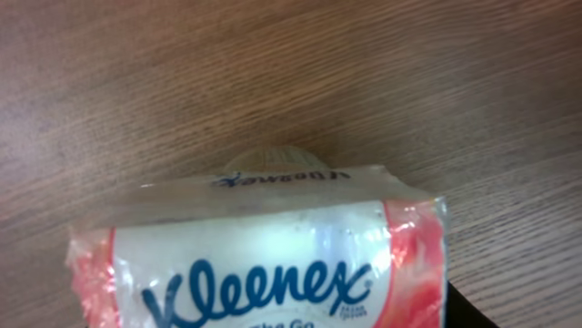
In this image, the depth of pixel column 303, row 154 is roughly one hundred eighty-eight millimetres.
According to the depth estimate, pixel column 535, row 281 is two hundred twenty-one millimetres from the camera.
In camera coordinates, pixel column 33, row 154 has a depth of one hundred seventy-six millimetres.
